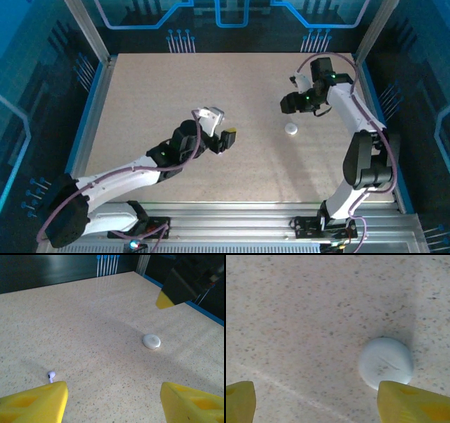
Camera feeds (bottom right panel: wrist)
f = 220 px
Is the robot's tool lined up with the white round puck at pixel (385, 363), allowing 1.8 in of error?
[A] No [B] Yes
A
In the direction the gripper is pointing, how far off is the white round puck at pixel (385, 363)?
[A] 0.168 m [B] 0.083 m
B
